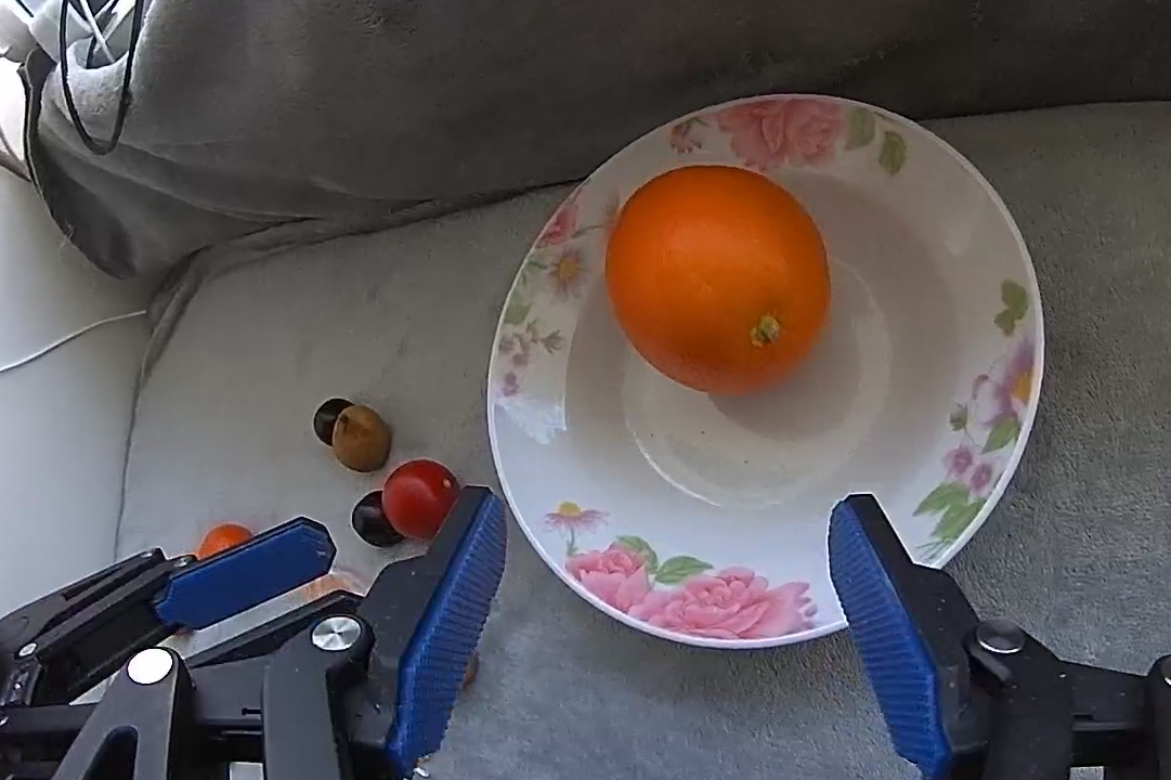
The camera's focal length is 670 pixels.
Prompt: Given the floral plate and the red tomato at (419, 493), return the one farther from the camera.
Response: red tomato

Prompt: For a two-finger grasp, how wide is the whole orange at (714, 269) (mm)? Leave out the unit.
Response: 61

